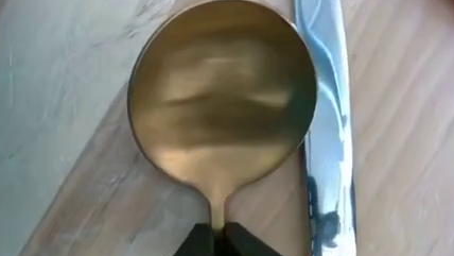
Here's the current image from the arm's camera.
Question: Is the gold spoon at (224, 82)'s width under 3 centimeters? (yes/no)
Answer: no

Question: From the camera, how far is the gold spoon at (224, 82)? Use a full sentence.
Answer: The camera sees the gold spoon at (224, 82) at a depth of 95 millimeters.

